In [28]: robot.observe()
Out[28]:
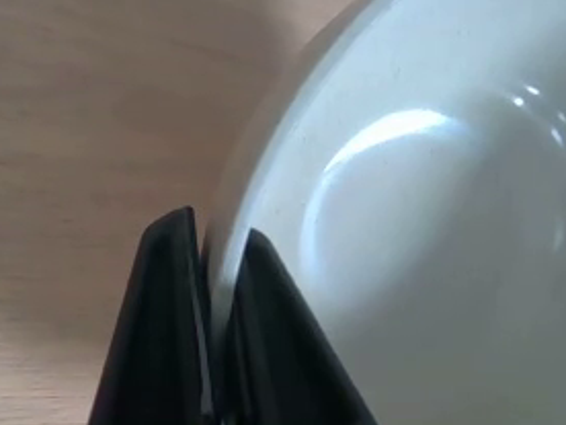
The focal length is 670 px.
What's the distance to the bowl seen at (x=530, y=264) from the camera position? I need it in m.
0.192

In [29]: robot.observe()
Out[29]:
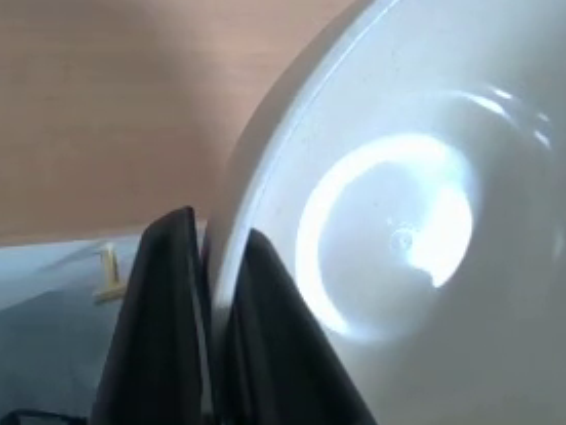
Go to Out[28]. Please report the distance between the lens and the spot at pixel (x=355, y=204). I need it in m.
0.173

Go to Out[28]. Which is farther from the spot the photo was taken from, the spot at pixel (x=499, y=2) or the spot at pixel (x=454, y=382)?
spot at pixel (x=454, y=382)

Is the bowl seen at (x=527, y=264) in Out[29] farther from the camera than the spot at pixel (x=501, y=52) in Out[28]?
Yep.

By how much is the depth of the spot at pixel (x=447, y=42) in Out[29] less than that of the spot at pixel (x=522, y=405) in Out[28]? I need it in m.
0.029

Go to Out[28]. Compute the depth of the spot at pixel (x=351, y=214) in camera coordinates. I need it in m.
0.173

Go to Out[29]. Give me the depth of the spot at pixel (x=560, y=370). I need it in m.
0.189

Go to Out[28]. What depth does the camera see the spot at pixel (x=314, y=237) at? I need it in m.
0.169

